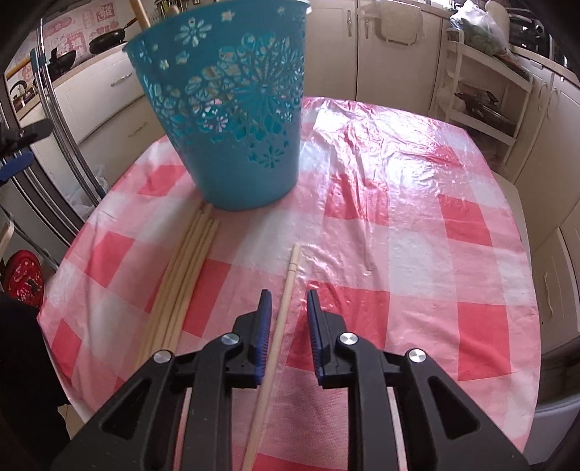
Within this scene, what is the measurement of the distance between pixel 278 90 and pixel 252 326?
0.13 metres

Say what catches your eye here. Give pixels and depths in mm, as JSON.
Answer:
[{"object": "pink checked cloth", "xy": [399, 225], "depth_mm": 165}, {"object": "teal basket", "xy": [232, 109], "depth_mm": 111}, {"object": "lone chopstick", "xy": [286, 290], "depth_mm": 142}]

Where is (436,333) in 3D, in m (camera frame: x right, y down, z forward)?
(0.093, 0.058, 0.111)

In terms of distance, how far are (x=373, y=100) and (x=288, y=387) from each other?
3.734 ft

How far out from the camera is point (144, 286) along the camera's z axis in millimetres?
149

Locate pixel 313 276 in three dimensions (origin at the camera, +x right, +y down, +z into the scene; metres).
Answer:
(0.015, 0.022, 0.146)

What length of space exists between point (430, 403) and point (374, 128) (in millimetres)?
305

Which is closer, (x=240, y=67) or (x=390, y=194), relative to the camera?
(x=240, y=67)

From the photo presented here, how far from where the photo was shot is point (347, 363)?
0.07 m

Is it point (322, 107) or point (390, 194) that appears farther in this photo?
point (322, 107)

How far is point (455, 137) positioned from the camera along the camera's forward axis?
0.814 feet

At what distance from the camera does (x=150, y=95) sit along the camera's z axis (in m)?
0.10

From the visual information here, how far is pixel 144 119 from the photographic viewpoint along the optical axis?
0.94 m

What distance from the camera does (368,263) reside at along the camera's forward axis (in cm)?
14.7

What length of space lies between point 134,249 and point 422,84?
1149mm

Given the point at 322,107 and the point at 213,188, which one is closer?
the point at 213,188

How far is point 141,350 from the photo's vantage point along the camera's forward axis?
117 mm

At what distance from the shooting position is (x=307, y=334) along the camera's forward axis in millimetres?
123
